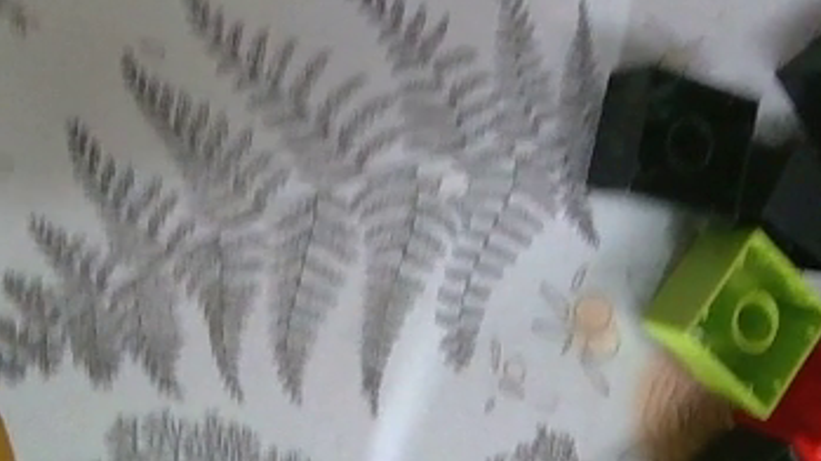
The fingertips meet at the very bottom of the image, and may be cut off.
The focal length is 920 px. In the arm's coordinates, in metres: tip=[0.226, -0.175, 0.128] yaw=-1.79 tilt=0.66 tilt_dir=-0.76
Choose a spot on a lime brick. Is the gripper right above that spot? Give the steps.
Lime brick: at (735, 309)
Where the gripper would land: (258, 319)
Offset right in the image ≈ 0.108 m
Offset up in the image ≈ -0.002 m
Image right, in the arm's axes = (cos(yaw), sin(yaw)) = (cos(-1.79), sin(-1.79)) = (-0.217, -0.976)
Image up, in the arm's axes = (-sin(yaw), cos(yaw)) = (0.976, -0.217)
Move = offset right × image right + offset up × image up = 0.108 × (-0.217, -0.976) + (-0.002) × (0.976, -0.217) = (-0.025, -0.105) m
New position = tip + move = (0.226, -0.175) + (-0.025, -0.105) = (0.201, -0.280) m
Length of the move = √((-0.025)² + (-0.105)²) = 0.108 m
Lined up (within 0.02 m)? 0.108 ≥ 0.02, so no
